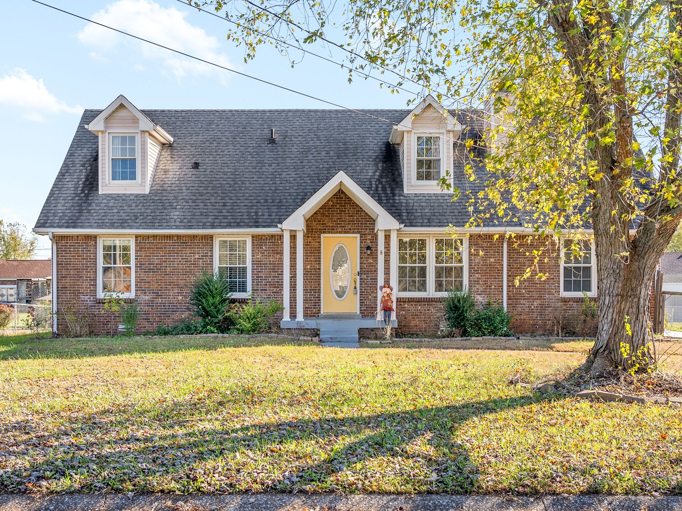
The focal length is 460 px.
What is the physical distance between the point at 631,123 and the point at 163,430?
748 cm

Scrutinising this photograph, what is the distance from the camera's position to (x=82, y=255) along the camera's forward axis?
13422mm

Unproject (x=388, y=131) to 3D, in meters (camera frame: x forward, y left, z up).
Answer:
(15.68, -1.62, 4.24)

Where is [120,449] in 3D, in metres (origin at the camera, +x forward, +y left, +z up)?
(4.66, 2.19, -1.93)

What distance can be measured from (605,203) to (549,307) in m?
7.06

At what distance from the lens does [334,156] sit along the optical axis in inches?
587

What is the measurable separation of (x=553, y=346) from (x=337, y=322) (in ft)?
18.0

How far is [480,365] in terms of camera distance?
8.45m

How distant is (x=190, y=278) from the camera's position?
43.8ft

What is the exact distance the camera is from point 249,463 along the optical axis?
169 inches

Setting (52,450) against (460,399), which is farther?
(460,399)

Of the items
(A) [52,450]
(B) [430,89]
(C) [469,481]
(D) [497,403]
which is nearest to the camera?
(C) [469,481]

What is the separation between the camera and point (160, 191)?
14.2 m

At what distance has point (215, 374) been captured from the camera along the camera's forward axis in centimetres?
771

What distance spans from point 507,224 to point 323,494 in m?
10.8

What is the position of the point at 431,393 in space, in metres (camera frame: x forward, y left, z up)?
(6.62, -1.31, -1.99)

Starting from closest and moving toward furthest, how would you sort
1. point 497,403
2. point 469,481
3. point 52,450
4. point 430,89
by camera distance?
1. point 469,481
2. point 52,450
3. point 497,403
4. point 430,89

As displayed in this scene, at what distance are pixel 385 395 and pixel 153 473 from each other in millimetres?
3338

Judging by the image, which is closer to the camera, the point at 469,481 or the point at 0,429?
the point at 469,481

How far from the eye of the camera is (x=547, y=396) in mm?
6319

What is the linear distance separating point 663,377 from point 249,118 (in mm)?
14015

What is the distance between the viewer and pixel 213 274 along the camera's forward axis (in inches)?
518

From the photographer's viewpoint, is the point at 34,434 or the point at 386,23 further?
the point at 386,23
